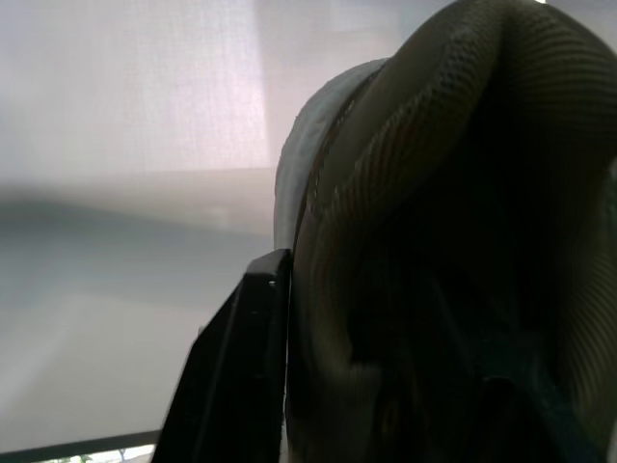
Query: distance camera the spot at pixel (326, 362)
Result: 7.4cm
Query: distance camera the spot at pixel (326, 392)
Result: 7.5cm
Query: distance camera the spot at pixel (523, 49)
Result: 6.3cm
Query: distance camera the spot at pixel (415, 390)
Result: 7.0cm
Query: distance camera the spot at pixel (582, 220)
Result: 6.9cm
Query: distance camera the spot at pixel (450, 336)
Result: 6.5cm
